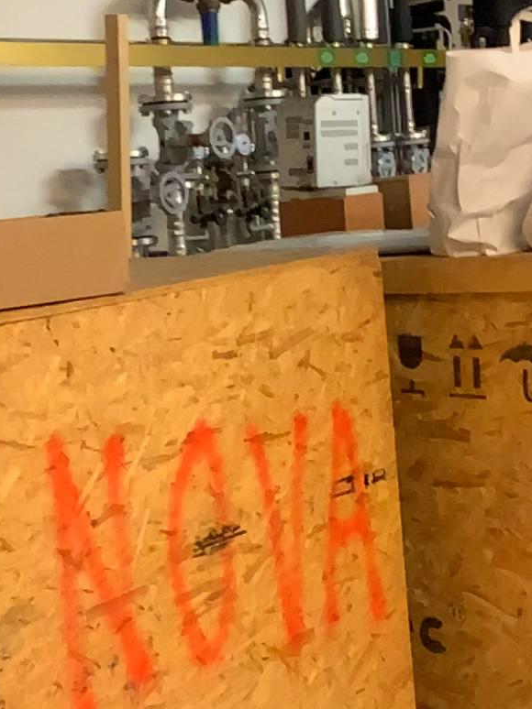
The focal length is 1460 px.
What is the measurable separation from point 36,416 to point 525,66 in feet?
3.84

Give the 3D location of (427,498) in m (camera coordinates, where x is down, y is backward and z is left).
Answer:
(0.28, -2.85, -0.32)

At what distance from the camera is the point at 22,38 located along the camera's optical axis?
4.15 metres

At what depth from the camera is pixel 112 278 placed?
2.12m

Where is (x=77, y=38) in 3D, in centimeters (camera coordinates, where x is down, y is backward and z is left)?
(-93, -432, 55)

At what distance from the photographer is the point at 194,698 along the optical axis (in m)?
2.28

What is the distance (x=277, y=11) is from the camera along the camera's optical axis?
486 cm

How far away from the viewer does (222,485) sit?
2.34m

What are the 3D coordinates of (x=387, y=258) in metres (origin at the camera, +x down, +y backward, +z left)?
(-0.18, -2.74, -0.23)

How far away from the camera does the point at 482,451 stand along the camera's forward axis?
2.78 m

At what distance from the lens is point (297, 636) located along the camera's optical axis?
2.51m

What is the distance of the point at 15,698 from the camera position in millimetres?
1971

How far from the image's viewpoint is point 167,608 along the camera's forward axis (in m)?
2.22
